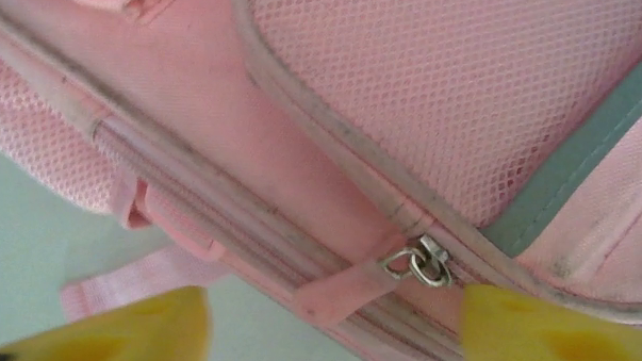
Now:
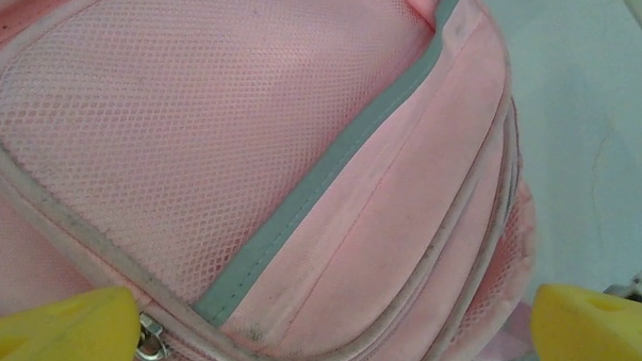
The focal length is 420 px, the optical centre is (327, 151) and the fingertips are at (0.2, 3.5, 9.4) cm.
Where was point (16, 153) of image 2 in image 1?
[281, 53]
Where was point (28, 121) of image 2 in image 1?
[286, 13]
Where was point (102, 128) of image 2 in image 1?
[362, 10]
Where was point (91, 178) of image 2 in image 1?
[357, 76]
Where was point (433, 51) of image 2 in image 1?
out of view
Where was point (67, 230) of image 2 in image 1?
[340, 139]
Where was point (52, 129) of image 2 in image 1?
[311, 19]
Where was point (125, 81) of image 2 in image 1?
out of view
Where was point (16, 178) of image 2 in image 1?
[285, 82]
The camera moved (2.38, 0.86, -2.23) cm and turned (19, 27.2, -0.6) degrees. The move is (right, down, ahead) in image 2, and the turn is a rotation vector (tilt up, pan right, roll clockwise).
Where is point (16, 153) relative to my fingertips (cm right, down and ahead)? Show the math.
Same point in image 1: (281, 53)
Lens distortion: small
Without the rotation = (281, 53) rotated by (-19, -27.2, 0.6) degrees = (52, 190)
Parallax in y = 190 - 153 = 37 px
Pixels from centre = 190 - 151 = 39 px
Depth = (focal length · move down - pixels from centre · move ahead) / parallax = (420 · 0.86 - 39 · (-2.23)) / 37 = (361.2 - (-86.97)) / 37 = 448.17 / 37 = 12.1 cm
Right of the camera = (x - centre x) · depth / focal length = (16 - 327) · 12.1 / 420 = -9.0 cm
Down from the camera = (y - centre y) · depth / focal length = (153 - 151) · 12.1 / 420 = 0.1 cm
From the fingertips = (right, down, depth) - fingertips = (-9.0, 0.1, 12.1) - (0.2, 3.5, 9.4) = (-9.2, -3.4, 2.7) cm
Would the fingertips close on that exact spot? no
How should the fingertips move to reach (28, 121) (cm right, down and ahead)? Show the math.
Same point in image 1: (286, 13)
Lens distortion: small
Without the rotation = (286, 13) rotated by (-19, -27.2, 0.6) degrees = (65, 147)
Parallax in x = 65 - 28 = 37 px
Pixels from centre = 65 - 327 = -262 px
Depth = (focal length · move right - pixels from centre · move ahead) / parallax = (420 · 2.38 - (-262) · (-2.23)) / 37 = (999.6 - 584.26) / 37 = 415.34 / 37 = 11.2 cm
Right of the camera = (x - centre x) · depth / focal length = (28 - 327) · 11.2 / 420 = -8.0 cm
Down from the camera = (y - centre y) · depth / focal length = (121 - 151) · 11.2 / 420 = -0.8 cm
From the fingertips = (right, down, depth) - fingertips = (-8.0, -0.8, 11.2) - (0.2, 3.5, 9.4) = (-8.2, -4.3, 1.8) cm
Would the fingertips close on that exact spot? no
